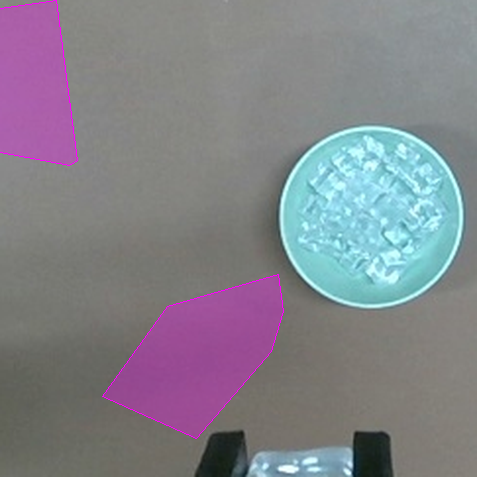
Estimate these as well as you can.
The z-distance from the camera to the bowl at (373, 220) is 58.2 centimetres.
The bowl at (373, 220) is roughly 13.6 centimetres across.
